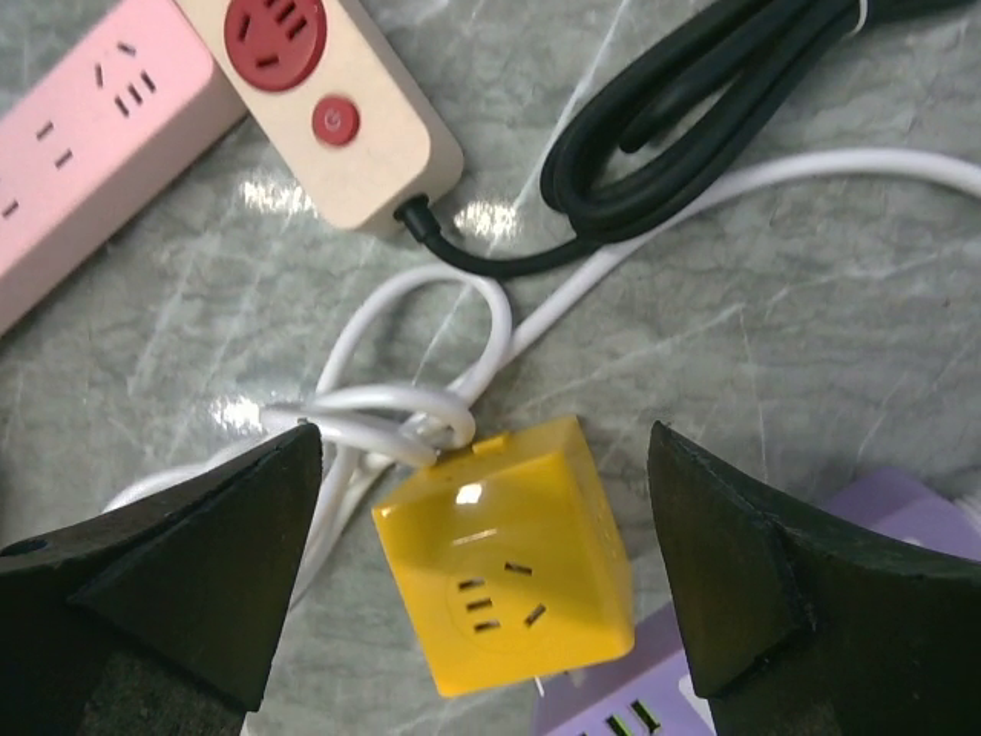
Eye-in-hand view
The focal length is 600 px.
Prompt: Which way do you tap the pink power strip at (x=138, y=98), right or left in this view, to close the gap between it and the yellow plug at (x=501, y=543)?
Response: Right.

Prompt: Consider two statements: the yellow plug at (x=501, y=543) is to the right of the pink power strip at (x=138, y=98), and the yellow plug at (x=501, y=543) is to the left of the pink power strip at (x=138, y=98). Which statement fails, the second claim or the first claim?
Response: The second claim.

